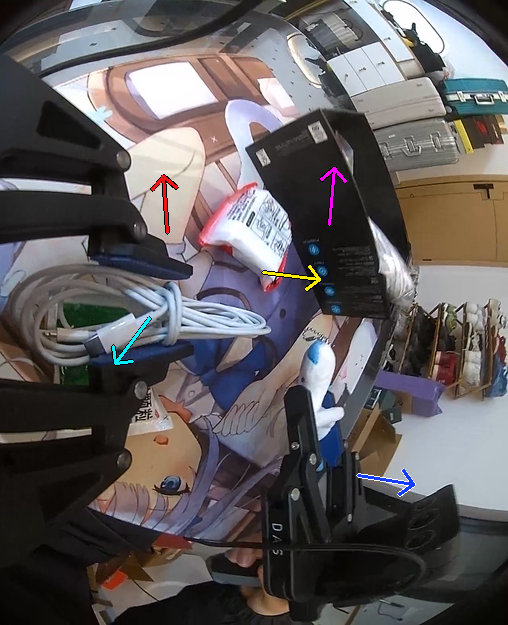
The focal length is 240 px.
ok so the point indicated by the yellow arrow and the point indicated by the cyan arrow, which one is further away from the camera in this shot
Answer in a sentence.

As for the point indicated by the yellow arrow and the point indicated by the cyan arrow, the farther away is the point indicated by the yellow arrow.

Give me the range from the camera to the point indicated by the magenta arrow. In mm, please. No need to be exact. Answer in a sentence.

The point indicated by the magenta arrow is at a depth of 131 mm.

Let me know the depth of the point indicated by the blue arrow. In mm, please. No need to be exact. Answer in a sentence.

In this image, the depth of the point indicated by the blue arrow is roughly 853 mm.

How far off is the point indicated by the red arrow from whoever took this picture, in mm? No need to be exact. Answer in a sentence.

The distance from the camera to the point indicated by the red arrow comes out to 125 mm.

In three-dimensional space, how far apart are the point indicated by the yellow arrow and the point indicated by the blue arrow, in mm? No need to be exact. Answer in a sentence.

The Euclidean distance from the point indicated by the yellow arrow to the point indicated by the blue arrow measures 1502 mm.

